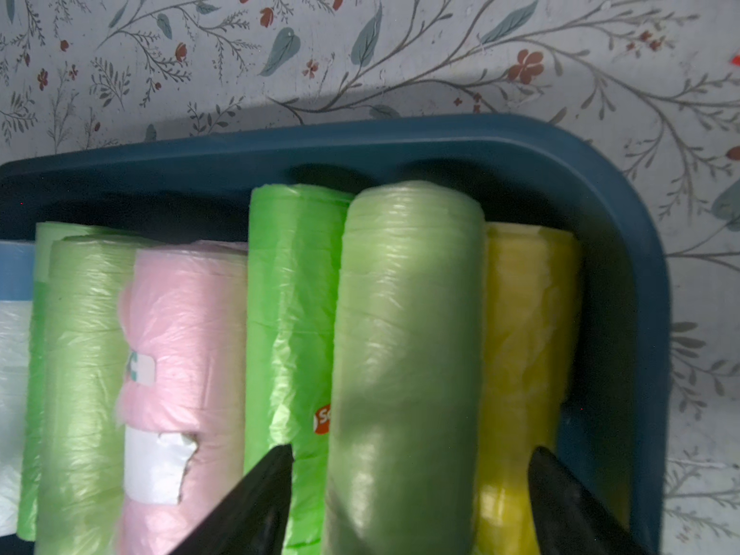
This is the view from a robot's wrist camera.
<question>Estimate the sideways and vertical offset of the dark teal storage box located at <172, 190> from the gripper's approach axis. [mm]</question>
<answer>132 millimetres left and 51 millimetres up.</answer>
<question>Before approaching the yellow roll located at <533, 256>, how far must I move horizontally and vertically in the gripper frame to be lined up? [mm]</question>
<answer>41 millimetres right and 46 millimetres up.</answer>
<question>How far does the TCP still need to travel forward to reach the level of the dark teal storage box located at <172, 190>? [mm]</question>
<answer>About 114 millimetres.</answer>
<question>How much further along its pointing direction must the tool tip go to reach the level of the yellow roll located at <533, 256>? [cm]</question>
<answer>About 4.0 centimetres.</answer>
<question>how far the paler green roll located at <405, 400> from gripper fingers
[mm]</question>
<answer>About 24 millimetres.</answer>
